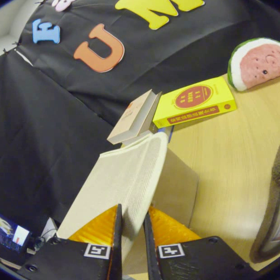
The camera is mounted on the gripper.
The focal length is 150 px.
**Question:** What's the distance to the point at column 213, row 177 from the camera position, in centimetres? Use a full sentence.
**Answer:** From where the picture was taken, the point at column 213, row 177 is about 27.6 centimetres away.

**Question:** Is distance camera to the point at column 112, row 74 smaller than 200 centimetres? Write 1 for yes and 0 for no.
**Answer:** 1

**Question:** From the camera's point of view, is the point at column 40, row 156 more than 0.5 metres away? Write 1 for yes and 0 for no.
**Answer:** 1

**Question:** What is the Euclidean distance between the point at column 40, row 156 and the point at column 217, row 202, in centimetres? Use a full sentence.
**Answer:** distance from the point at column 40, row 156 to the point at column 217, row 202 is roughly 104.3 centimetres

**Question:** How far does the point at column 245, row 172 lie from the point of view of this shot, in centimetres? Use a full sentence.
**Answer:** In this image, the depth of the point at column 245, row 172 is roughly 22.3 centimetres.

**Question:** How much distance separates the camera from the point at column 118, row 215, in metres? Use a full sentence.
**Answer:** The estimated depth of the point at column 118, row 215 from the camera is 0.115 metres.

